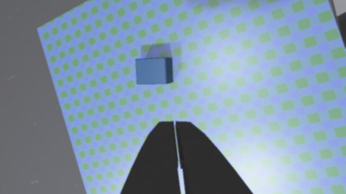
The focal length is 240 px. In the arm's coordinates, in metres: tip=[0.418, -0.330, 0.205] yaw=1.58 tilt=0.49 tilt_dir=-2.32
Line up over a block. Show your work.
Block: at (154, 71)
Where the gripper would land: (211, 94)
Error right in the picture ≈ -0.054 m
Error up in the picture ≈ 0.023 m
Picture right, in the arm's axes = (cos(yaw), sin(yaw)) = (cos(1.58), sin(1.58)) = (-0.009, 1.000)
Picture up, in the arm's axes = (-sin(yaw), cos(yaw)) = (-1.000, -0.009)
Move = error right * picture right + error up * picture up = -0.054 * (-0.009, 1.000) + 0.023 * (-1.000, -0.009) = (-0.023, -0.054) m
Goal = tip + move = (0.418, -0.330) + (-0.023, -0.054) = (0.395, -0.384) m
Distance to move = sqrt((-0.023)^2 + (-0.054)^2) = 0.059 m
Lined up already (within 0.02 m)? 0.059 >= 0.02, so no
